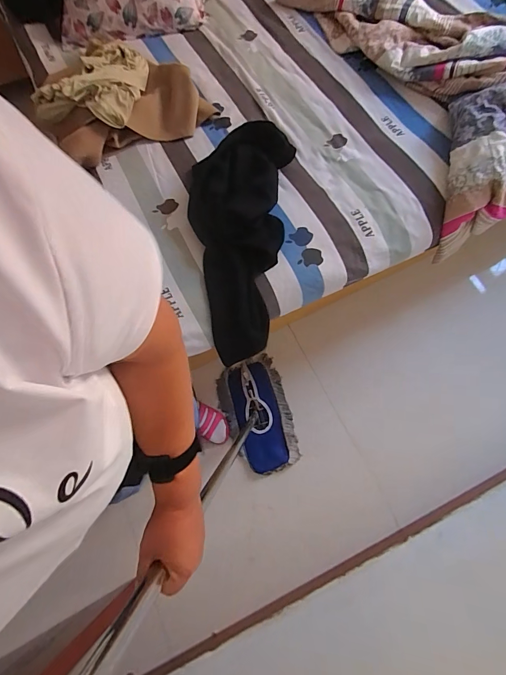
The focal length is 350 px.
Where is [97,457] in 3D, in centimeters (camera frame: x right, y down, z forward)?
(-10.3, 7.8, 23.9)

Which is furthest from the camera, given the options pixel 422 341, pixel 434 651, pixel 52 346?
pixel 422 341

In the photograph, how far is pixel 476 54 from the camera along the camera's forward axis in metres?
1.00

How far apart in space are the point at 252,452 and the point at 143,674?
2.249ft

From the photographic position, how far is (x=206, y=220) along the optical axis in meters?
0.88

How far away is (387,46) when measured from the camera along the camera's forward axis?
3.551 ft

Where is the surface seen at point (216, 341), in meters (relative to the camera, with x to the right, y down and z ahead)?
(-0.098, 0.006, 0.971)

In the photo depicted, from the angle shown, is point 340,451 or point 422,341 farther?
point 422,341

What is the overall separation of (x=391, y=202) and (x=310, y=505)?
1.00 m

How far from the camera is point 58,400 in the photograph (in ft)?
0.64

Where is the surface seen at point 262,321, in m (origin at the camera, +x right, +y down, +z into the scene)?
(0.026, -0.047, 0.950)

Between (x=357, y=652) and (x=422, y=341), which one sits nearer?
(x=357, y=652)

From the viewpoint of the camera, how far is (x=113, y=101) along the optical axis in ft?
3.21

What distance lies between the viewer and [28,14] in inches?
46.68

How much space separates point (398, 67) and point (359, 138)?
0.26 metres

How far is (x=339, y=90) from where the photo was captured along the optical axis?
1104mm

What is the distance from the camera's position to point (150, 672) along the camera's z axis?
3.612ft

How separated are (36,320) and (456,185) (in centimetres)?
108.3

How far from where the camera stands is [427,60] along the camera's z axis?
1032 millimetres

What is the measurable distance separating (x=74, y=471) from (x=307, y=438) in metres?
1.14

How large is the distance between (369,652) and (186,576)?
1.952ft

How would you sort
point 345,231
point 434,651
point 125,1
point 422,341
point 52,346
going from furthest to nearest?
point 422,341 → point 125,1 → point 345,231 → point 434,651 → point 52,346

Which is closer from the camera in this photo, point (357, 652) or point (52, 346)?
point (52, 346)
